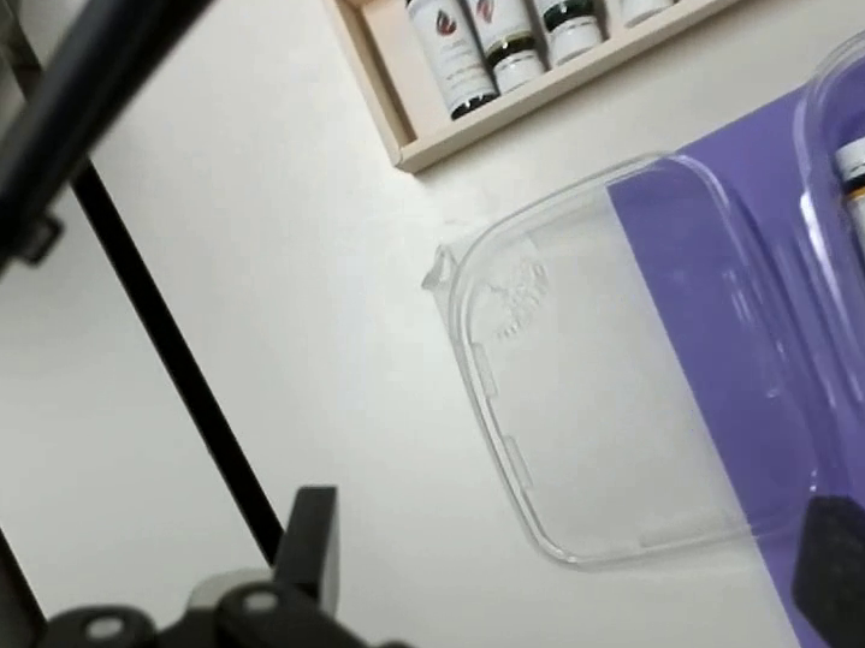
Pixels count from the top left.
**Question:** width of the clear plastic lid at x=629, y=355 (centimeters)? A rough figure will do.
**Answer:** 15

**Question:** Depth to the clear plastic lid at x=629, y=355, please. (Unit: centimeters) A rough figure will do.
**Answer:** 41

